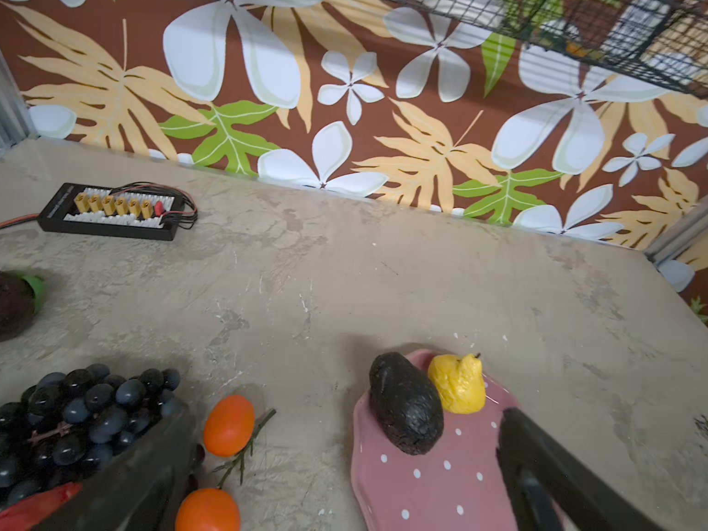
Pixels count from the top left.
Input: Based on this wrist cam shot, is the black connector board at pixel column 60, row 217 left of where the TCP is now? Yes or no?
Output: Yes.
Input: lateral offset of the yellow fruit at pixel column 456, row 374 from the end effector's fingertips. A rough figure will do.
Output: Right by 4 in.
Input: How far does the arm still need to advance before the fingertips are even with the black connector board? A rough figure will do.
Output: 11 in.
Input: what depth is the yellow fruit at pixel column 456, row 374 at
A rough figure will do.
Output: 11 in.
